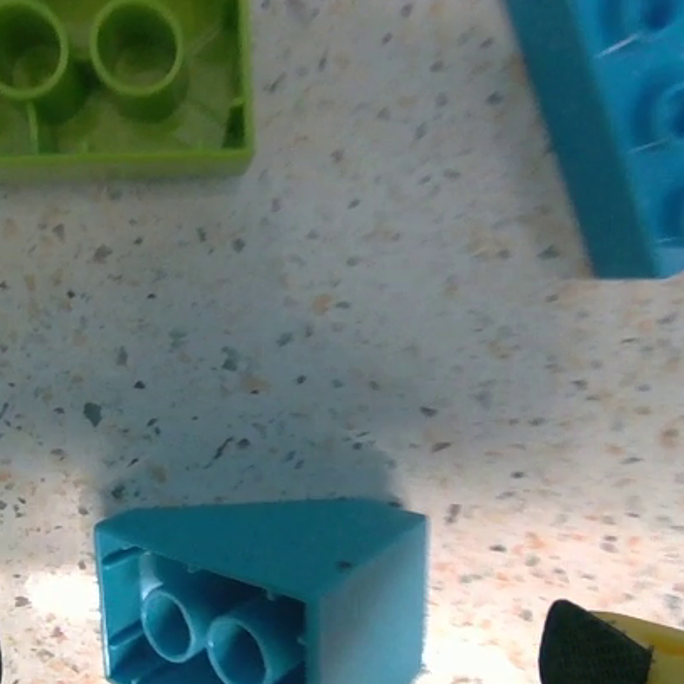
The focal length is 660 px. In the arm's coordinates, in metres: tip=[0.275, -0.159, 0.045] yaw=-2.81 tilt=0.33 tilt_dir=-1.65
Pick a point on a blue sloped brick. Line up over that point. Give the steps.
Blue sloped brick: pixel (264, 631)
Where the gripper would land: (263, 605)
Error right in the picture ≈ 0.001 m
Error up in the picture ≈ -0.004 m
Picture right, in the arm's axes = (cos(yaw), sin(yaw)) = (cos(-2.81), sin(-2.81)) = (-0.946, -0.326)
Picture up, in the arm's axes = (-sin(yaw), cos(yaw)) = (0.326, -0.946)
Move = error right × picture right + error up × picture up = 0.001 × (-0.946, -0.326) + (-0.004) × (0.326, -0.946) = (-0.002, 0.003) m
New position = tip + move = (0.275, -0.159) + (-0.002, 0.003) = (0.273, -0.156) m
Length of the move = √((-0.002)² + 0.003²) = 0.004 m
Lined up before moving (within 0.02 m)? 0.004 < 0.02, so yes
